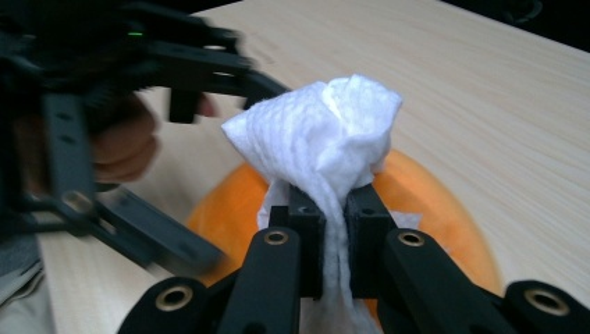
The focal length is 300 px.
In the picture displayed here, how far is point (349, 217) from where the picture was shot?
0.08 metres

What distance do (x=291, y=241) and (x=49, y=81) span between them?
0.12m

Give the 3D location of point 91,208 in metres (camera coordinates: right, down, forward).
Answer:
(-0.068, 0.014, 0.101)

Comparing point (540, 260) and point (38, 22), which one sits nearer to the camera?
point (38, 22)

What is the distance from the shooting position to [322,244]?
79 millimetres

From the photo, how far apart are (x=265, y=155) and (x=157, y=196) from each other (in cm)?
17.4

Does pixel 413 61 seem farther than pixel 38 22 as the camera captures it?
Yes

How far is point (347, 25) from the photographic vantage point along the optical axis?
43.9cm

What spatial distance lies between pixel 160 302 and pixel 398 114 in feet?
0.94

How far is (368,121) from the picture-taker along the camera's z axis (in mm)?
89

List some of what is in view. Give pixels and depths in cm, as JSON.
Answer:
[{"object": "bunched white wipe", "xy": [327, 137], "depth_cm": 8.6}]

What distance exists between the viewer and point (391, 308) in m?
0.07

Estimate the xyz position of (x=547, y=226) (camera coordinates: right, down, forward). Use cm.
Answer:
(18.1, 4.2, 21.4)

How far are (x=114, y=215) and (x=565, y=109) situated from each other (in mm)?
400

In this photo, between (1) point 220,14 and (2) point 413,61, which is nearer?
(2) point 413,61

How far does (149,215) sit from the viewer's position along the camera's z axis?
0.11 meters

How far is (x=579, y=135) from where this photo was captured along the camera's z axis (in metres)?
0.28

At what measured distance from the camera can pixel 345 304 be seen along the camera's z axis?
7.9 centimetres
